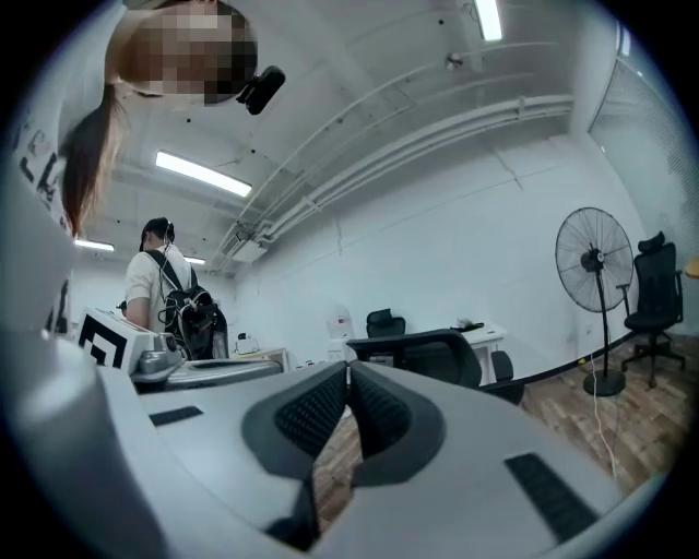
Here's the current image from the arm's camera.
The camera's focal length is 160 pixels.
[request] For this image, determine the depth of the desk at pixel (481, 333).
[reply] Approx. 1.10 m.
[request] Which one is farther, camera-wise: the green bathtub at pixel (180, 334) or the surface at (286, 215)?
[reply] No green bathtub in view.
